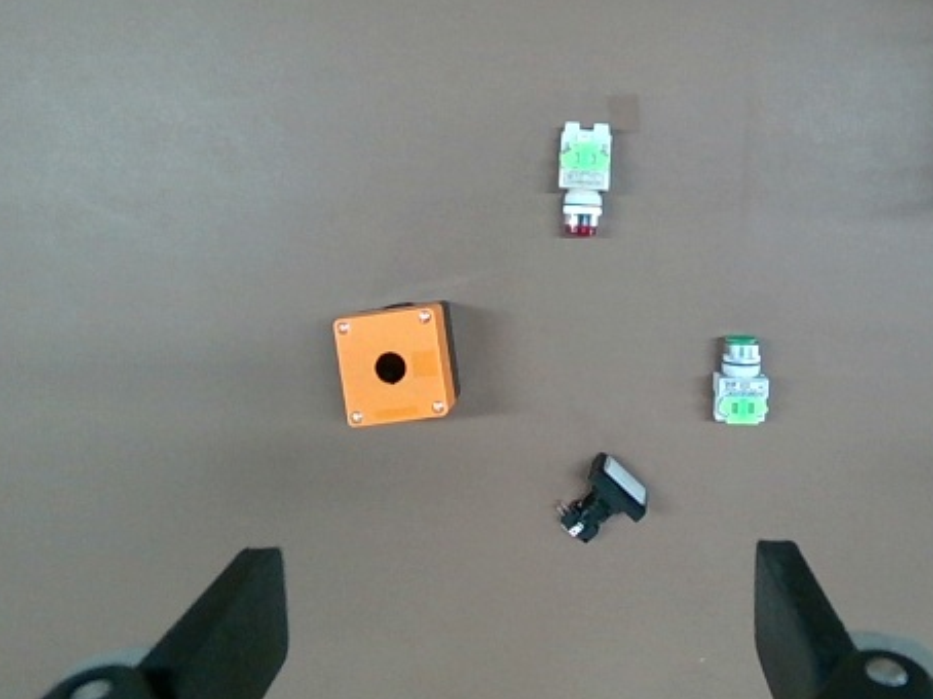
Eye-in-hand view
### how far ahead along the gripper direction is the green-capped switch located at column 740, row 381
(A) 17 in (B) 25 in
(A) 17 in

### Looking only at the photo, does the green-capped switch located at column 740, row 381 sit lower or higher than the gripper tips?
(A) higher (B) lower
(A) higher

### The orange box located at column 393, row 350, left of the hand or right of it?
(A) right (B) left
(B) left

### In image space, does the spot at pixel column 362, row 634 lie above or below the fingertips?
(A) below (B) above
(A) below

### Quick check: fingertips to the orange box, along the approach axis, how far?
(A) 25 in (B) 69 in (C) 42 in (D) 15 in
(D) 15 in

